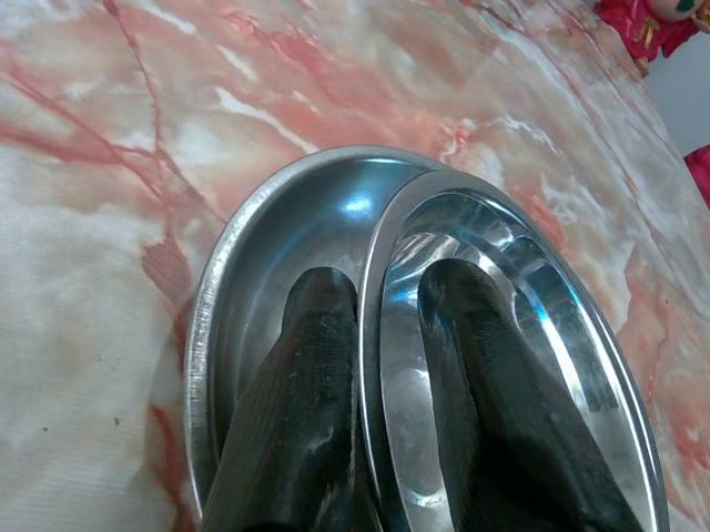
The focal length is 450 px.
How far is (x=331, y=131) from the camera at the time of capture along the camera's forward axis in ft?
0.727

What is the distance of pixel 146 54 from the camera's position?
0.602ft

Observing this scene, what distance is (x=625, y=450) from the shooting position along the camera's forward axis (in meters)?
0.169

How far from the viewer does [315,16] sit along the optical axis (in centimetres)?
26.6

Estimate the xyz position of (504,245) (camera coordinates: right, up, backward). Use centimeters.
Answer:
(5.7, 0.8, -17.5)

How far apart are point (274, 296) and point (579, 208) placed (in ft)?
0.882

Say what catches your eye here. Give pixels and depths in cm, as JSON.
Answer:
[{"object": "shiny round steel bowl", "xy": [561, 345], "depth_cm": 18.7}]

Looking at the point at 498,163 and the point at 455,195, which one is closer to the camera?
the point at 455,195

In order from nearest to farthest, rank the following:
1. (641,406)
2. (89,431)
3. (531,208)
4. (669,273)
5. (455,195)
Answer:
(89,431) → (455,195) → (641,406) → (531,208) → (669,273)

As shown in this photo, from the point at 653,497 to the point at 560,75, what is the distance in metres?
0.441

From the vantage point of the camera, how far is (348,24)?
0.283 metres

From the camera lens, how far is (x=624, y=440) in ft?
0.559

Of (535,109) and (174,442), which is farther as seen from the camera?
(535,109)

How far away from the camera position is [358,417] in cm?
7.6

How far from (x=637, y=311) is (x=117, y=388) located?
320 millimetres

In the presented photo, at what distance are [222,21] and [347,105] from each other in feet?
0.241

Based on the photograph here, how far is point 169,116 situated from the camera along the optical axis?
17.4cm

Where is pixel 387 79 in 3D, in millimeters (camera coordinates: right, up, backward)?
(19, 115, -274)
